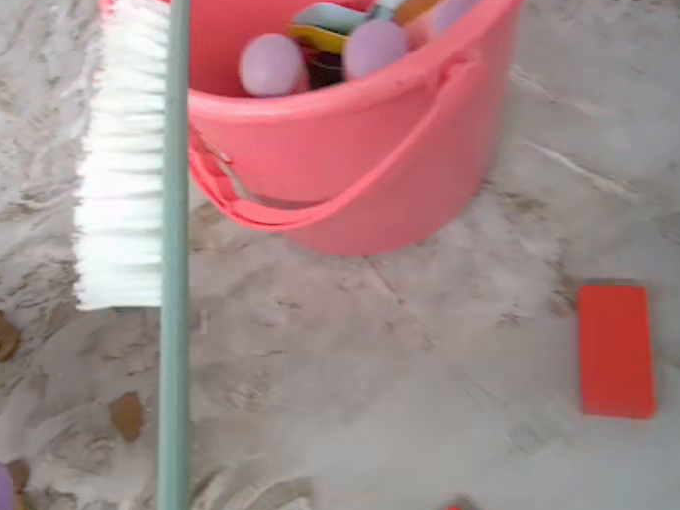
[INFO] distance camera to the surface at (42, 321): 0.451 meters
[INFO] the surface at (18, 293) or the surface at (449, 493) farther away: the surface at (18, 293)
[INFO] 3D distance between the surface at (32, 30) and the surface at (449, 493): 0.512 meters
